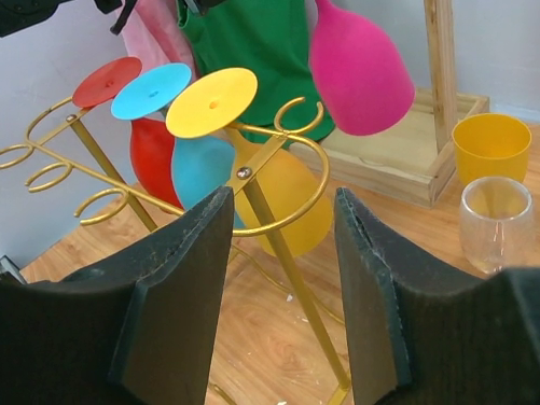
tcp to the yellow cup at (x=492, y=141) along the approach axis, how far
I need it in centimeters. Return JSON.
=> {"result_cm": 25.0}
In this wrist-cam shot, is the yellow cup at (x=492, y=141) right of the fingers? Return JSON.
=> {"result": true}
